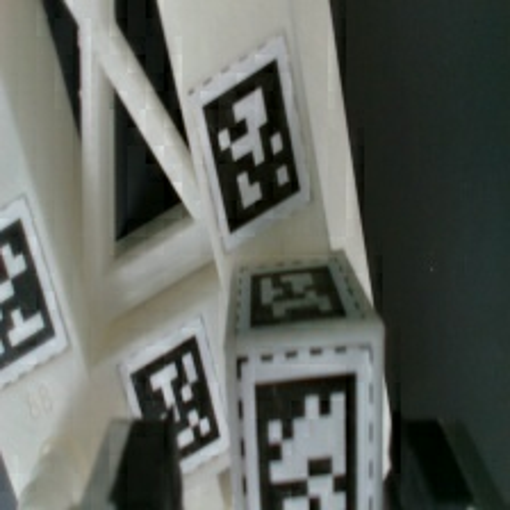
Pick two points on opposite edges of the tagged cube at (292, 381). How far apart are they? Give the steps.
True size: about 3.0 cm
Edges: (228, 381), (381, 381)
Size in pixels = 381 - 228 = 153 px
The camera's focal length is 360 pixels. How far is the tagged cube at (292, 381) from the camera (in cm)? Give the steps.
Depth = focal length * true size / size in pixels = 360 * 3.0 / 153 = 7.1 cm
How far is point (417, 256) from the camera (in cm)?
20.0
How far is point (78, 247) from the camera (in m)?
0.102
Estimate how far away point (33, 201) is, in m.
0.091
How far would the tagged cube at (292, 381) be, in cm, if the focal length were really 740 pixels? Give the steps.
Depth = focal length * true size / size in pixels = 740 * 3.0 / 153 = 14.5 cm
